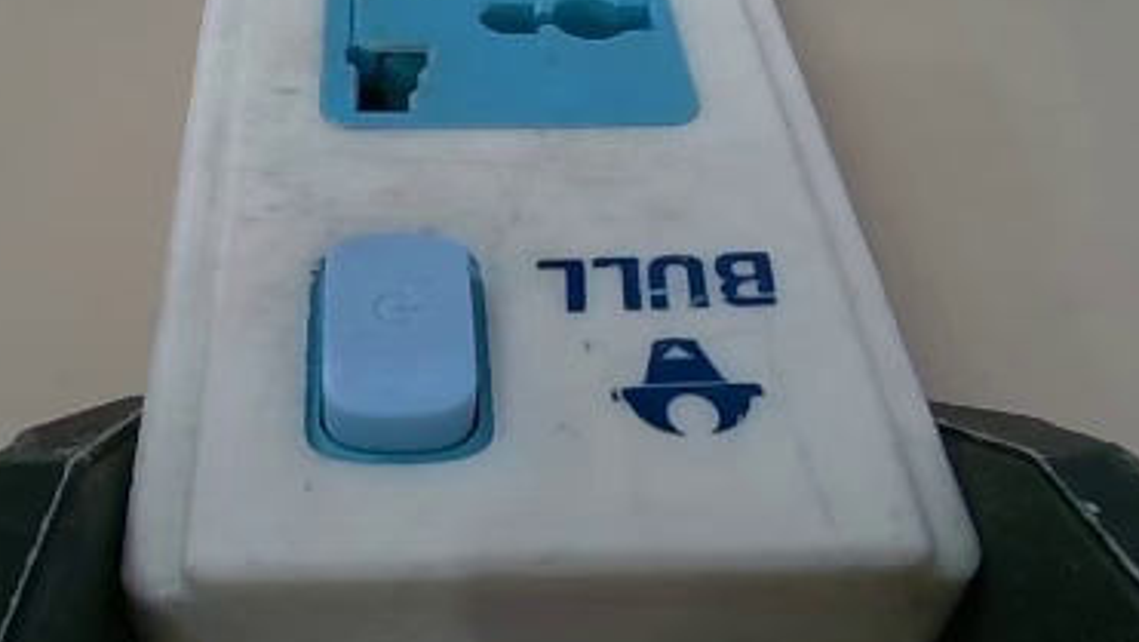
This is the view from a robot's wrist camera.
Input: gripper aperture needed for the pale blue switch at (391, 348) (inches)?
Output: about 0.4 inches
